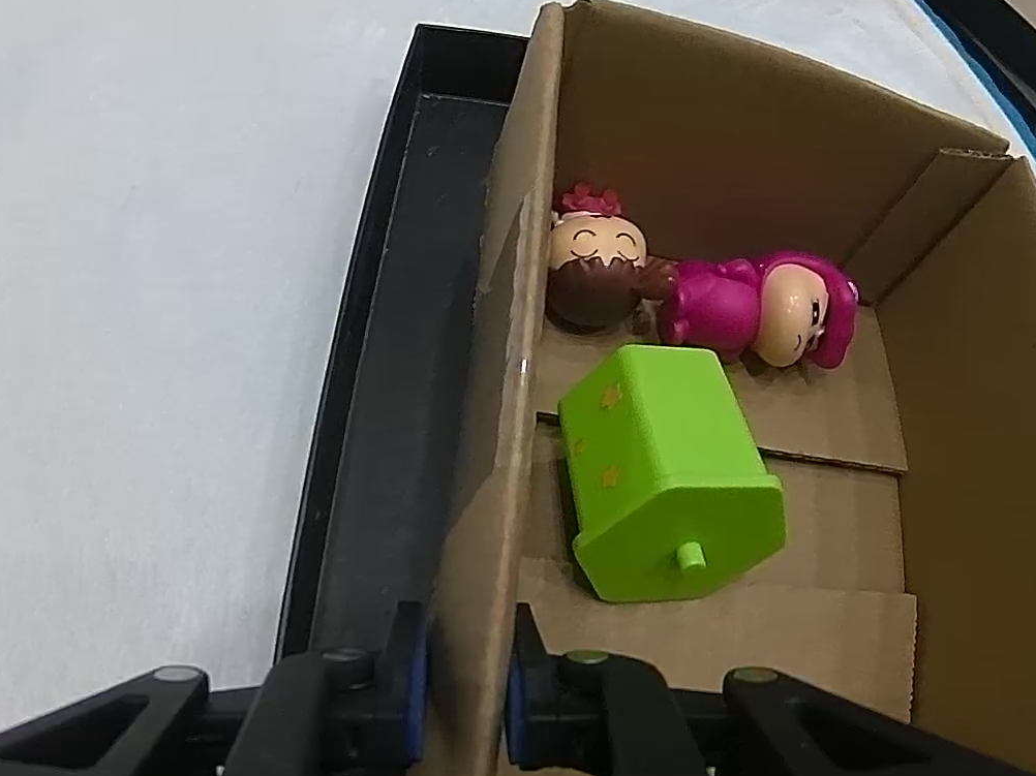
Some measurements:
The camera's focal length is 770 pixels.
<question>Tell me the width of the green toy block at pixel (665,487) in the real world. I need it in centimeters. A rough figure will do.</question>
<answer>Roughly 4 centimeters</answer>
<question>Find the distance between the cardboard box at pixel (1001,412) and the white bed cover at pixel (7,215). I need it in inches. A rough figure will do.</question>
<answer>Roughly 12 inches</answer>
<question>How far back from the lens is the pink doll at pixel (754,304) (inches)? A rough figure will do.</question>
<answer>Roughly 8 inches</answer>
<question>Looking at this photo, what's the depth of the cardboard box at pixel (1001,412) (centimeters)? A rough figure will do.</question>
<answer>Roughly 17 centimeters</answer>
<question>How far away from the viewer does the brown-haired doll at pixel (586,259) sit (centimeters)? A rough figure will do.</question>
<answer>Roughly 20 centimeters</answer>
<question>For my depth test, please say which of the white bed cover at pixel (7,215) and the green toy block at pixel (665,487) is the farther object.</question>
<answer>The white bed cover</answer>
